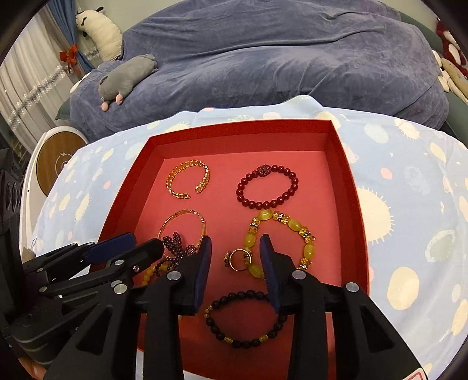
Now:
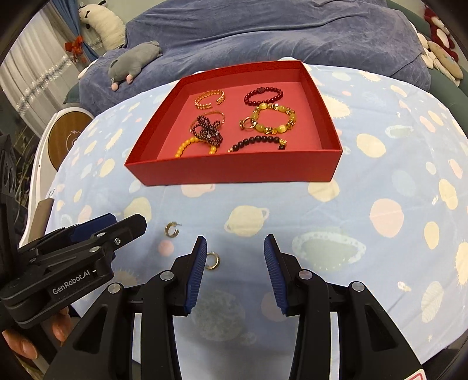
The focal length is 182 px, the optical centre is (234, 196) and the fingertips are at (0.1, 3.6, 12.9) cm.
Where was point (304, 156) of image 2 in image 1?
out of view
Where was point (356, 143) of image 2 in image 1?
[388, 290]
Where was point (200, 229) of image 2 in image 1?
out of view
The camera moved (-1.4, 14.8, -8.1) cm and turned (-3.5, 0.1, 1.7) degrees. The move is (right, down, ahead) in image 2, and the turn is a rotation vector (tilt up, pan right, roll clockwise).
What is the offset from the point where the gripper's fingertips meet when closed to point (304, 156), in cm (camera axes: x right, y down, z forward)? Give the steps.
Same point in image 1: out of view, so can't triangulate
Estimated depth ≈ 15.0 cm
Right of the camera ≈ 6.1 cm
Down from the camera ≈ -3.5 cm
From the fingertips = (right, down, depth) − fingertips = (6.1, -3.5, 15.0) − (0.1, 3.6, 12.9) = (6.0, -7.1, 2.1) cm
Would the fingertips close on that exact spot? no
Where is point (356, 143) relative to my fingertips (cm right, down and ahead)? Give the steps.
Same point in image 1: (388, 290)
Lens distortion: too large to triangulate
Estimated depth ≈ 19.4 cm
Right of the camera ≈ 16.2 cm
Down from the camera ≈ -7.0 cm
From the fingertips = (right, down, depth) − fingertips = (16.2, -7.0, 19.4) − (0.1, 3.6, 12.9) = (16.1, -10.6, 6.5) cm
Would the fingertips close on that exact spot? no
